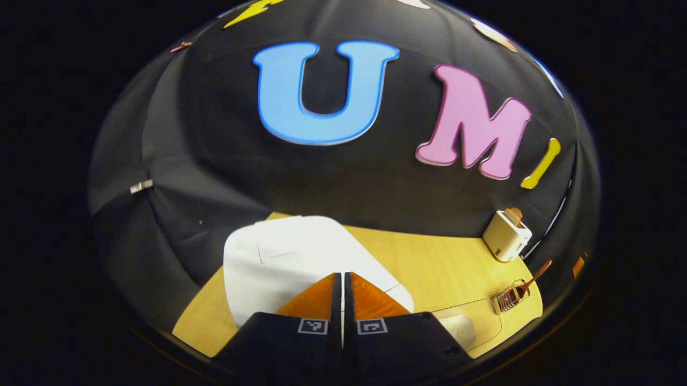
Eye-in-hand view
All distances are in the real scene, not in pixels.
Give an estimate of the distance between the spot at x=247, y=119 and the spot at x=453, y=118.
51.5 centimeters
Which is the far one, the spot at x=247, y=119 or the white rice cooker at x=290, y=257?
The spot at x=247, y=119
31 centimeters — is the spot at x=331, y=186 closer than that to the camera?
Nope
How far away does the spot at x=407, y=131 sit from the point where this was shot?
35.1 centimeters
What's the z-distance of the spot at x=403, y=283 from the camera?
40.1 centimeters
Which is farther out, the spot at x=365, y=183 or the spot at x=453, y=118?
The spot at x=365, y=183
Please verify whether the lens is less than 60 centimeters from the spot at x=311, y=115.
Yep
Now find how far the spot at x=407, y=131 is from the white rice cooker at x=290, y=257.
37.1 centimeters
